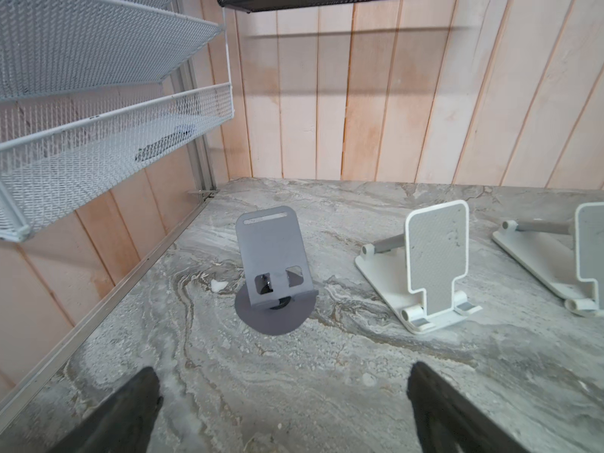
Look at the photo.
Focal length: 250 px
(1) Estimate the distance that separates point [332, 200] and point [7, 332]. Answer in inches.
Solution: 17.3 in
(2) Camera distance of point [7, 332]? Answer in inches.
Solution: 9.0 in
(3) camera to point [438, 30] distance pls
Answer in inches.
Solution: 15.9 in
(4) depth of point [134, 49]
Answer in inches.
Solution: 10.8 in
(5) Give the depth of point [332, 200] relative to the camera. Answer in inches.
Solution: 18.0 in
